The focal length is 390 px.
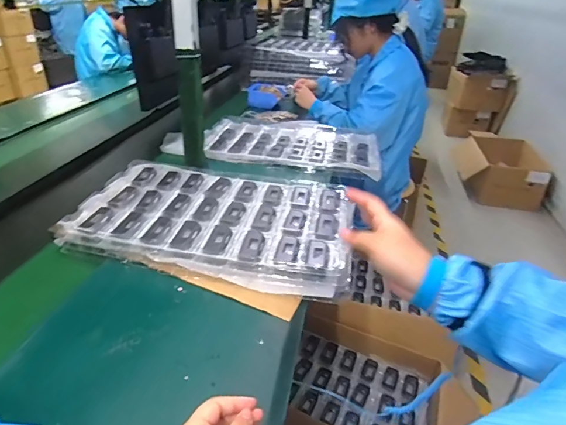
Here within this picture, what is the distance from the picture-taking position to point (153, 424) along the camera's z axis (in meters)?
0.440

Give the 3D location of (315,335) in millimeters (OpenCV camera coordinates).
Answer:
(96, 378, 1231)

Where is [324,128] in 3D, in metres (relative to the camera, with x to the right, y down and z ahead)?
(0.129, -0.271, 1.247)

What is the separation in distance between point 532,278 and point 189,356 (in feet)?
1.352

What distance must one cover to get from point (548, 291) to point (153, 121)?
1.283m

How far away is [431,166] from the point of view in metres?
2.549

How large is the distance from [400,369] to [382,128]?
2.432 feet

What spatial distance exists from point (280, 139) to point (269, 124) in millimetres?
146

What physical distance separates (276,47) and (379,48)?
55.6 cm

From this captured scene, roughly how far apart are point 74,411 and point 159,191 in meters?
0.457

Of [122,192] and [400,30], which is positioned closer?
[122,192]

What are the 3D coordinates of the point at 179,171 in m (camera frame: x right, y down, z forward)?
(-0.242, -0.095, 0.878)

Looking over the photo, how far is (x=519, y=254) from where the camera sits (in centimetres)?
199.0

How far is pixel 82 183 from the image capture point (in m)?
1.299

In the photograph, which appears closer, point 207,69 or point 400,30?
point 400,30

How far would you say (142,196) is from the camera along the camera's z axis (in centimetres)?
78.3

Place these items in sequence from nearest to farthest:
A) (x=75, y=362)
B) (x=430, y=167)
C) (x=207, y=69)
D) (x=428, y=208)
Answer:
1. (x=75, y=362)
2. (x=207, y=69)
3. (x=428, y=208)
4. (x=430, y=167)

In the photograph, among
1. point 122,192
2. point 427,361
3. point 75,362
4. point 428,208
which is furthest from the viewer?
point 428,208

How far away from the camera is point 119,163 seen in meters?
1.372

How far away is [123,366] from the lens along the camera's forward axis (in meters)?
0.489

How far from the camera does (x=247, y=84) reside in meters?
1.792

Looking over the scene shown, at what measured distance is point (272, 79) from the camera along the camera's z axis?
1.782 meters
